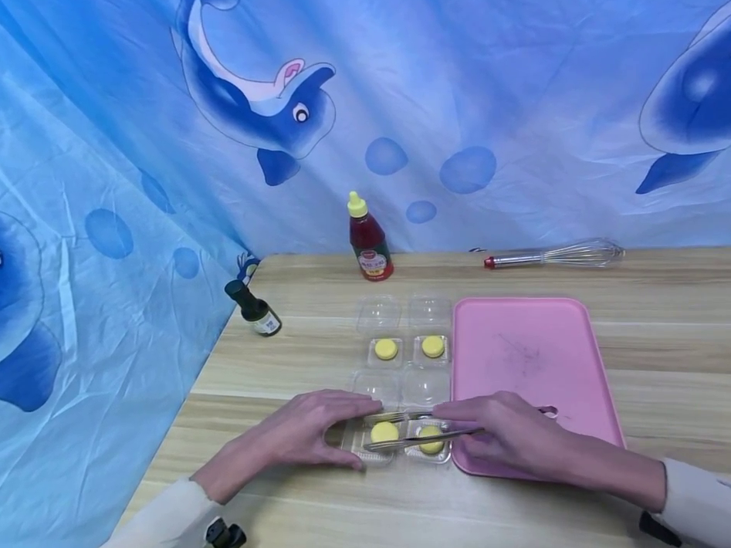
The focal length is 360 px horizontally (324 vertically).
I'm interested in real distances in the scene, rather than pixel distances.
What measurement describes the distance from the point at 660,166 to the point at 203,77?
653 millimetres

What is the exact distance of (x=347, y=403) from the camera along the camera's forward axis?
0.483 meters

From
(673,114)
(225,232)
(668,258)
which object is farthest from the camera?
(225,232)

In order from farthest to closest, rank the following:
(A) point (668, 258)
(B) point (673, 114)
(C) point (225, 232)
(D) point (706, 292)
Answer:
(C) point (225, 232), (A) point (668, 258), (D) point (706, 292), (B) point (673, 114)

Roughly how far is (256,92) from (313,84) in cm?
7.8

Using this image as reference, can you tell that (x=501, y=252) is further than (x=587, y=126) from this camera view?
Yes

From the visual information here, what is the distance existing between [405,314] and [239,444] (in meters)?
0.334

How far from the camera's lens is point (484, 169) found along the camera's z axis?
54.0 cm

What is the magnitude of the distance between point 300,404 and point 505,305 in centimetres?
37.6

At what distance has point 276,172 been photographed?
0.643m

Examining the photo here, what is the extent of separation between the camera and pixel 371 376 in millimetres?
578

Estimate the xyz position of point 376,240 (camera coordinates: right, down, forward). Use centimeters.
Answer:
(2.1, -6.7, 64.9)

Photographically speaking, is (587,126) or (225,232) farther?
(225,232)

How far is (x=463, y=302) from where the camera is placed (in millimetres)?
631

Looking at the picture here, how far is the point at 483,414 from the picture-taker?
1.202 feet

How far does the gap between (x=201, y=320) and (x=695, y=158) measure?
83.4cm

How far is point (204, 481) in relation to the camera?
403mm

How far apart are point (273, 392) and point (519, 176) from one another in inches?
21.82

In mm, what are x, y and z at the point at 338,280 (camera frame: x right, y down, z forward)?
(-53, 15, 755)

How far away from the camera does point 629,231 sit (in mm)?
576

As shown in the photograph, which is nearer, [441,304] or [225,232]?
[441,304]

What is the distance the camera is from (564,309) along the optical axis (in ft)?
1.873

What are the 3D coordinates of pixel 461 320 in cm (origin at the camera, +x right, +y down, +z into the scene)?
(16.7, 8.9, 60.6)
